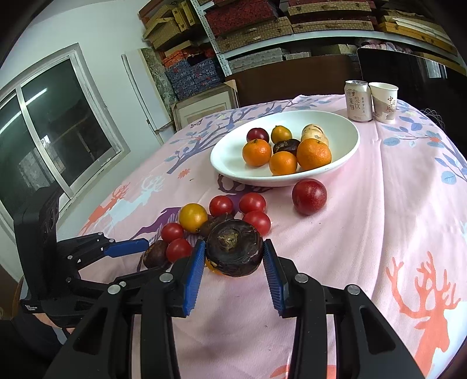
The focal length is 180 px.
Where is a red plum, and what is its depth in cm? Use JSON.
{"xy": [309, 197], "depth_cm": 16.9}
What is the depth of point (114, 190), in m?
0.457
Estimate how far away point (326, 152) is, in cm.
19.5
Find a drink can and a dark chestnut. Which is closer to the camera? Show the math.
Drink can: pixel (358, 101), depth ≈ 27.0 cm
Dark chestnut: pixel (233, 252), depth ≈ 11.2 cm
Compare the depths: 11.2 < 27.0
Closer to the camera: dark chestnut
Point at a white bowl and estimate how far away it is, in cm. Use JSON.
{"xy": [228, 163], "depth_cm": 30.3}
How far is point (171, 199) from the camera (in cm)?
31.3
